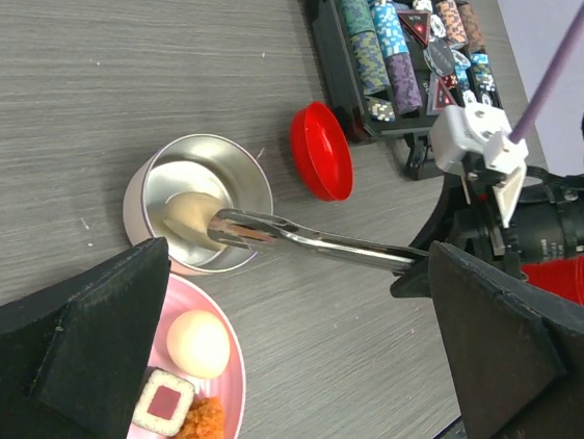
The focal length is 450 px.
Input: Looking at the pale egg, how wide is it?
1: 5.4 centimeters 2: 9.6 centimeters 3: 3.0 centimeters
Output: 1: 5.4 centimeters
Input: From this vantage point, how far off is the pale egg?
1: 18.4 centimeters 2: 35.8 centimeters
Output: 2: 35.8 centimeters
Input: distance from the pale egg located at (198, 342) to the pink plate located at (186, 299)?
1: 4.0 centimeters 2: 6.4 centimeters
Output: 1: 4.0 centimeters
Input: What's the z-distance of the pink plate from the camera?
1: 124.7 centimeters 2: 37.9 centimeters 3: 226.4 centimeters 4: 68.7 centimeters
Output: 2: 37.9 centimeters
